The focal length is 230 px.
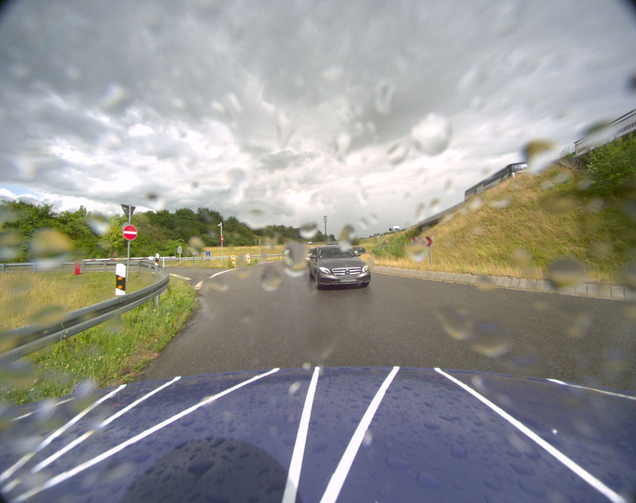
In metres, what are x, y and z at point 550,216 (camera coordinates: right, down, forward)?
(11.27, -1.68, 11.31)

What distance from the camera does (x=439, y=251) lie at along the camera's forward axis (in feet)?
47.7

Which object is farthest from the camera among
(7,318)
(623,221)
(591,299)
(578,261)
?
(623,221)

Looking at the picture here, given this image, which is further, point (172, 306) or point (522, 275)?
point (522, 275)

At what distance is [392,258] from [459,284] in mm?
10686

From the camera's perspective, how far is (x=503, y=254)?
1071 cm

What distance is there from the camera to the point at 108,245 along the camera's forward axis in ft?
113

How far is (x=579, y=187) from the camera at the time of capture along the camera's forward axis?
466 inches

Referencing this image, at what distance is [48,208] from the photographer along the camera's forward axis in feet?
105

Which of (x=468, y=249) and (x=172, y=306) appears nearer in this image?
(x=172, y=306)

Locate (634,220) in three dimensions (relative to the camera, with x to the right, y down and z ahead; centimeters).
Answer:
(1239, -122, 912)

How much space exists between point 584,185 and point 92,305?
2081 centimetres

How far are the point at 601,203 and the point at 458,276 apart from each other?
8175 mm

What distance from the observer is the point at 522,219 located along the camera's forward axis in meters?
12.1

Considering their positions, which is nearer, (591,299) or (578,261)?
(591,299)

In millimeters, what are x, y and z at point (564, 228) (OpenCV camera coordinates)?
(10871, -1016, 10304)

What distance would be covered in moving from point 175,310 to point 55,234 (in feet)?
136

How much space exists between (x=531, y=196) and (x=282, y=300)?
15.1 m

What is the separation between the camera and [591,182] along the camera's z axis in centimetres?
1051

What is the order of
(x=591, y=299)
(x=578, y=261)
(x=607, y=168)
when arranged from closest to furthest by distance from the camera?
(x=591, y=299) → (x=578, y=261) → (x=607, y=168)

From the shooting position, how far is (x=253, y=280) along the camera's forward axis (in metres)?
11.3

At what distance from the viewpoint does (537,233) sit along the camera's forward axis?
10.8 m

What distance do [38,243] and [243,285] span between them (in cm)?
3926
